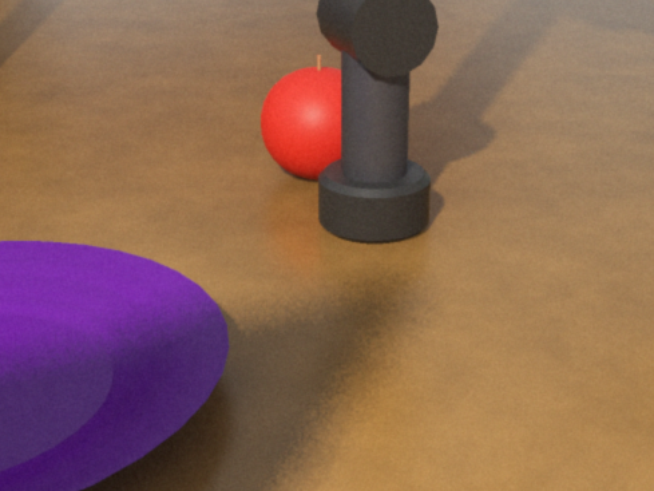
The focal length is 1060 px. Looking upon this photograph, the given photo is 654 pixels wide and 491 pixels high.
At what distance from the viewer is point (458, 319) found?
546 millimetres

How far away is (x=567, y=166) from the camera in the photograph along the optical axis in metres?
0.752

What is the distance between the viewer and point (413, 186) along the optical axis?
0.626m

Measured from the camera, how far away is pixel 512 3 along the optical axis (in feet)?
4.190

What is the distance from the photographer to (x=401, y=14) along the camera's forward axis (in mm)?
581

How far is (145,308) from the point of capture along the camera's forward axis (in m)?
0.533

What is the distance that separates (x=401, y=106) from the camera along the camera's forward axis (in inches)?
24.23

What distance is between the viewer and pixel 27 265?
57.4 cm

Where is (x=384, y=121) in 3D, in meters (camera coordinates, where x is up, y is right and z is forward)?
(0.072, 0.033, 0.612)

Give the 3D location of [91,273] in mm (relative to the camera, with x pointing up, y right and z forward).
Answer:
(-15, -123, 564)

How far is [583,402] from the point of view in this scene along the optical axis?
1.552 feet
